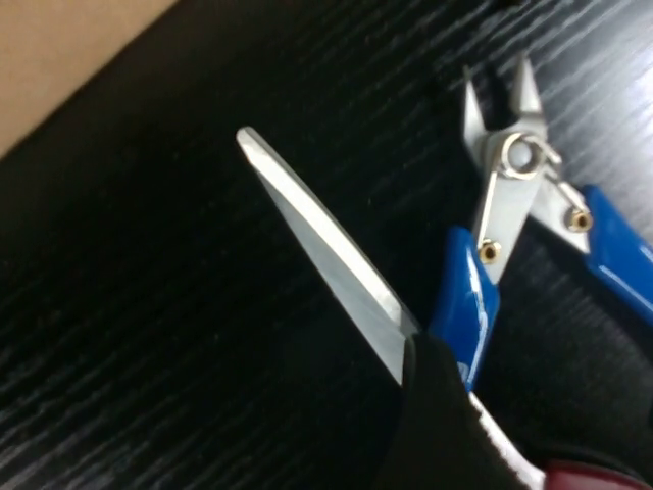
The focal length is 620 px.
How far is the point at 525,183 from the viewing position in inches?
5.76

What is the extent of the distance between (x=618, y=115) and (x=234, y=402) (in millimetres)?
119

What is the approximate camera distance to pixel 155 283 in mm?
149

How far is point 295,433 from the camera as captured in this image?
15.8 centimetres

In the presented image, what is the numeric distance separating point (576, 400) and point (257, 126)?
0.355 ft

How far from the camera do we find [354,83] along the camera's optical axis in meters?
0.15

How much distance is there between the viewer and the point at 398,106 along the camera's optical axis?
149mm

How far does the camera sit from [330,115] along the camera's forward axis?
0.15m

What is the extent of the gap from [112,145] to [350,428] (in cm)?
9.1

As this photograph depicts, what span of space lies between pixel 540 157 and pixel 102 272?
0.349 ft

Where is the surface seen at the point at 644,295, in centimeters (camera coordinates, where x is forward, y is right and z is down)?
(15.2, 7.8, 0.9)

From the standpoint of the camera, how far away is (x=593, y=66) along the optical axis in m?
0.15

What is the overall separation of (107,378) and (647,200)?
0.465 ft

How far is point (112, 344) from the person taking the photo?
150 mm

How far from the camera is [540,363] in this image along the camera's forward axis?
16.1cm

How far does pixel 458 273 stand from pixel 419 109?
4.1 centimetres

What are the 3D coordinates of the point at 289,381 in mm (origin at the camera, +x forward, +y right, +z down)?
(156, -8, 31)

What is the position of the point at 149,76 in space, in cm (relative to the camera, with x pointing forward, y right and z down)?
(14.3, -4.0, -4.2)
